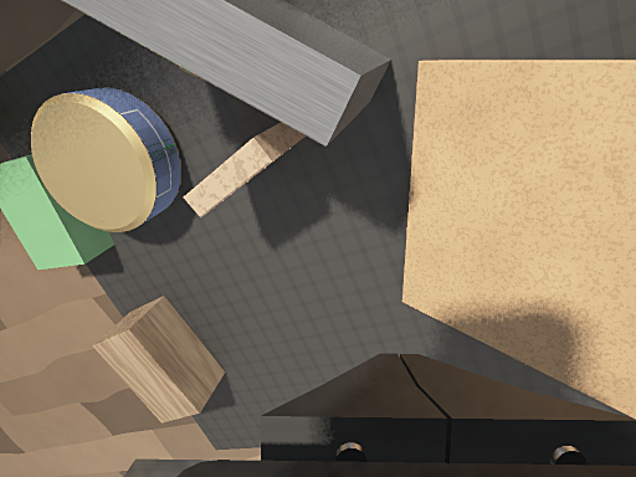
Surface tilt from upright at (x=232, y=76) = 90 degrees
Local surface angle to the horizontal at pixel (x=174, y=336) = 90 degrees
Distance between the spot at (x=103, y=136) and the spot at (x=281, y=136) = 10.6 cm
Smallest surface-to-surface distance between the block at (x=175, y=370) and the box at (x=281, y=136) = 13.4 cm
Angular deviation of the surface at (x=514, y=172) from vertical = 57 degrees
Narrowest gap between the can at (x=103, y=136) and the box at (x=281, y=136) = 3.9 cm
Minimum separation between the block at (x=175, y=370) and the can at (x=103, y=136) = 7.0 cm
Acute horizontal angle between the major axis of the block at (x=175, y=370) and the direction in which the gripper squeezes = 58 degrees
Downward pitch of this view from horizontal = 59 degrees
